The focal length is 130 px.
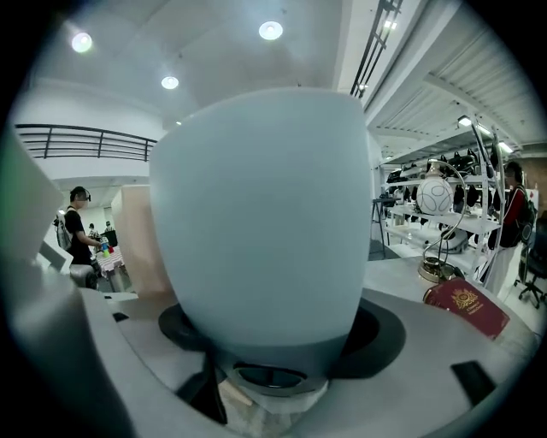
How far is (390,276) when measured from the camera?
1.172 feet

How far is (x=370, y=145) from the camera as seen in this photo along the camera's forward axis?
2.004 metres

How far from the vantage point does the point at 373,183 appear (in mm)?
2106
